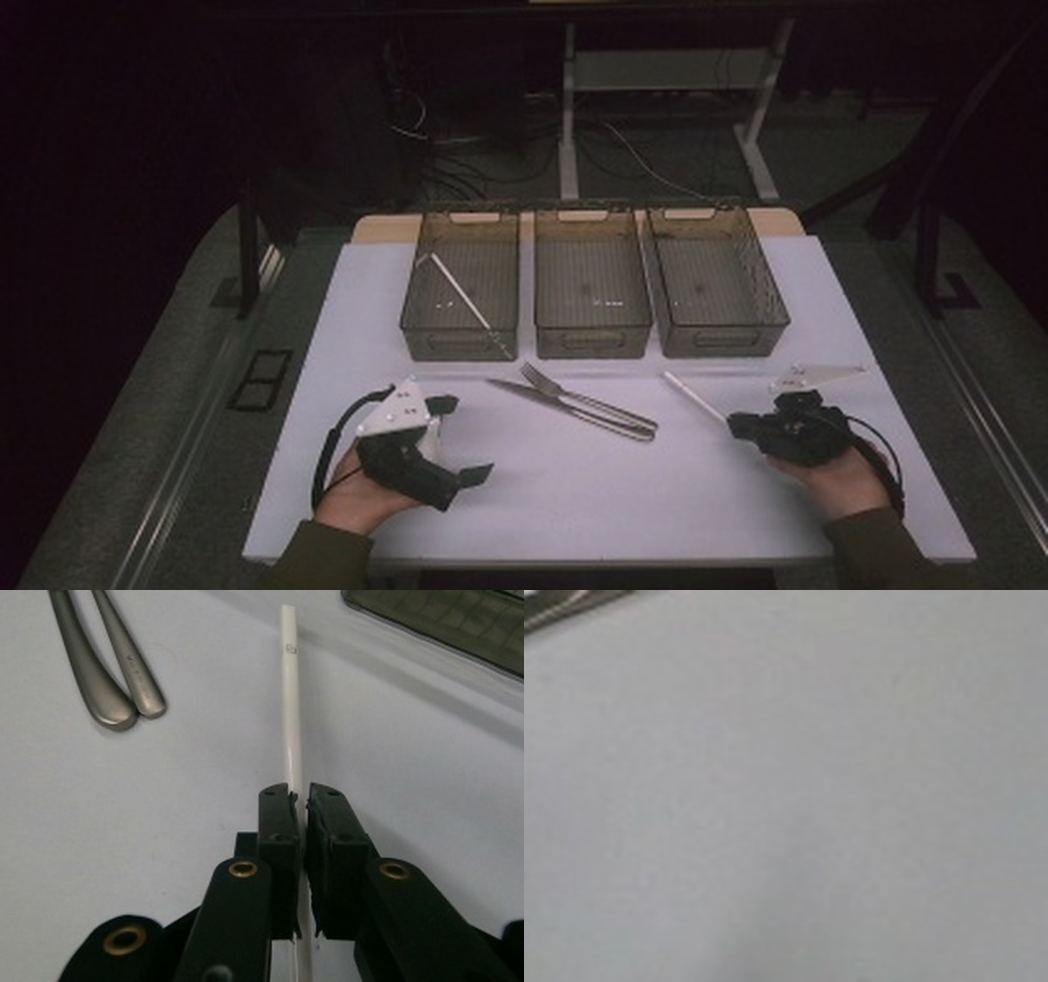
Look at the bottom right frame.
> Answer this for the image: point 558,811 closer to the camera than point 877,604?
yes
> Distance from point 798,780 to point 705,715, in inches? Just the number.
1.1
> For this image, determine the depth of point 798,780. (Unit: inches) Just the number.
8.5
